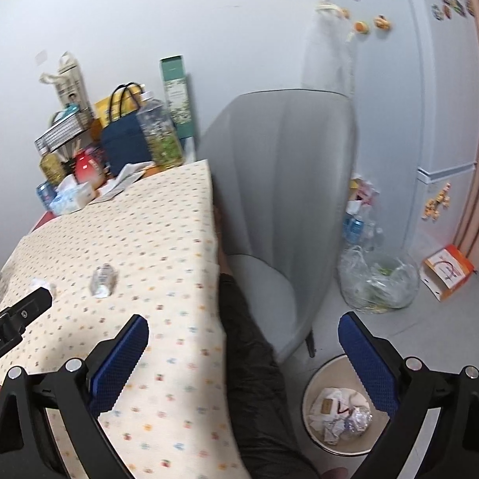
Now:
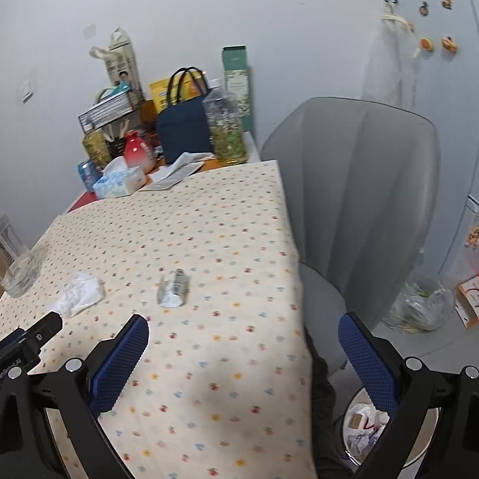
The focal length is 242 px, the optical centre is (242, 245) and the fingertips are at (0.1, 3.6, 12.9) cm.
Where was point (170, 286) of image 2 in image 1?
[98, 278]
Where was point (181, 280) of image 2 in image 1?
[108, 272]
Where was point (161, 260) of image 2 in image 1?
[99, 260]
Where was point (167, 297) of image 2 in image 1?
[99, 289]
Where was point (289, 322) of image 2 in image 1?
[194, 299]
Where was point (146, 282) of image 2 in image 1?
[86, 280]
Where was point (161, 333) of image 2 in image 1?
[94, 320]
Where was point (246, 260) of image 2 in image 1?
[164, 250]
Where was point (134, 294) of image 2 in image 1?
[76, 291]
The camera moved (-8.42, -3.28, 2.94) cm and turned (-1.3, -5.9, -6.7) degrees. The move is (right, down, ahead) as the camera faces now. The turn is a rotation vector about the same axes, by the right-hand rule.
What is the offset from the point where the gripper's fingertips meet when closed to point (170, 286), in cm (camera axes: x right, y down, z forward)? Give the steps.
Same point in image 1: (98, 278)
Lens distortion: too large to triangulate
Depth by eye ≈ 31.3 cm
Right of the camera ≈ -9.6 cm
Down from the camera ≈ 5.4 cm
From the fingertips = (right, down, depth) - fingertips = (-9.6, 5.4, 31.3) - (0.1, 3.6, 12.9) = (-9.7, 1.8, 18.4) cm
If I closed now, would that point be between the fingertips? no
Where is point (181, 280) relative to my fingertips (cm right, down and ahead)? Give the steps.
Same point in image 1: (108, 272)
Lens distortion: too large to triangulate
Depth by eye ≈ 29.1 cm
Right of the camera ≈ -7.5 cm
Down from the camera ≈ 4.3 cm
From the fingertips = (right, down, depth) - fingertips = (-7.5, 4.3, 29.1) - (0.1, 3.6, 12.9) = (-7.6, 0.7, 16.2) cm
If I closed now, would that point be between the fingertips? no
